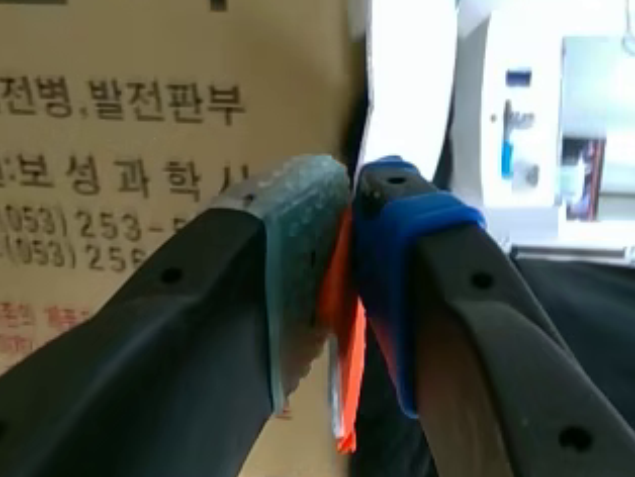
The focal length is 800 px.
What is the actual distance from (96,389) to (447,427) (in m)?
0.04

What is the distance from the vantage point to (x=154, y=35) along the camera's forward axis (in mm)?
133

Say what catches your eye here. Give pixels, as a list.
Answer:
- disc (413, 13)

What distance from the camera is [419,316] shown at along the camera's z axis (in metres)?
0.09

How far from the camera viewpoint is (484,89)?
216.1 centimetres

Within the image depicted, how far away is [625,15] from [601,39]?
10.8 centimetres

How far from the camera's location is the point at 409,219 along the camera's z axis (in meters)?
0.09

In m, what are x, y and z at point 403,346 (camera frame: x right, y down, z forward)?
(0.011, 0.013, 0.097)

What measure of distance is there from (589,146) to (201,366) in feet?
8.67

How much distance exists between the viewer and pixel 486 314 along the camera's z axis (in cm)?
7.5

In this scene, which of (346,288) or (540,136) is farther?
(540,136)

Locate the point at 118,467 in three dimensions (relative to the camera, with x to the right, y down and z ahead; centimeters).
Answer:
(-1.6, 1.9, 6.9)

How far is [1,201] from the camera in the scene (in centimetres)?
16.3

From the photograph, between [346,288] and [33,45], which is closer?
[346,288]

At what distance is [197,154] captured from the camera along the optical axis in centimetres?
14.4

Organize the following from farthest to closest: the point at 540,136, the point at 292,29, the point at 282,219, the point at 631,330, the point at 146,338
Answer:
the point at 540,136 → the point at 631,330 → the point at 292,29 → the point at 282,219 → the point at 146,338

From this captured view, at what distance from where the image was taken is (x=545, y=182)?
2382 millimetres

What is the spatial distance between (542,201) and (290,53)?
222.7 cm
